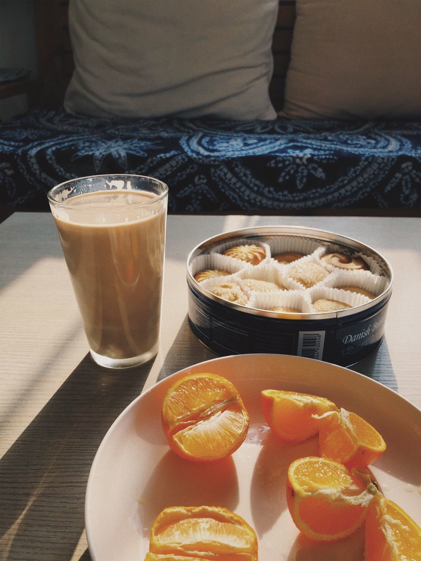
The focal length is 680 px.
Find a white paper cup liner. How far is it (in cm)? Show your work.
Pixel: (269, 275)
Edge pixels: (241, 269), (303, 286)
Span in the image = sqrt((303 - 241)^2 + (286 - 269)^2) = 64 px
Actual span ≈ 6.0 cm
Distance = focal length * actual span / span in the image = 680 * 6.0 / 64 = 63.8 cm
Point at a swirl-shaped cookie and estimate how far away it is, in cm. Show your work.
Pixel: (344, 261)
Edge pixels: (321, 257), (368, 267)
Span in the image = sqrt((368 - 321)^2 + (267 - 257)^2) = 48 px
Actual span ≈ 4.5 cm
Distance = focal length * actual span / span in the image = 680 * 4.5 / 48 = 63.8 cm
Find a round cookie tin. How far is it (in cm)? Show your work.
Pixel: (296, 296)
Edge pixels: (188, 288), (387, 303)
Span in the image = sqrt((387 - 188)^2 + (303 - 288)^2) = 200 px
Actual span ≈ 16.8 cm
Distance = focal length * actual span / span in the image = 680 * 16.8 / 200 = 57.1 cm
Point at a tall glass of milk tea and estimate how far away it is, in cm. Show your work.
Pixel: (115, 260)
Edge pixels: (105, 176), (126, 367)
Span in the image = sqrt((126 - 105)^2 + (367 - 176)^2) = 192 px
Actual span ≈ 15.6 cm
Distance = focal length * actual span / span in the image = 680 * 15.6 / 192 = 55.2 cm
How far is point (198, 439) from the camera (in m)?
0.462
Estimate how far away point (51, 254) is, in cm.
75.0
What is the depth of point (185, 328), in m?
0.620
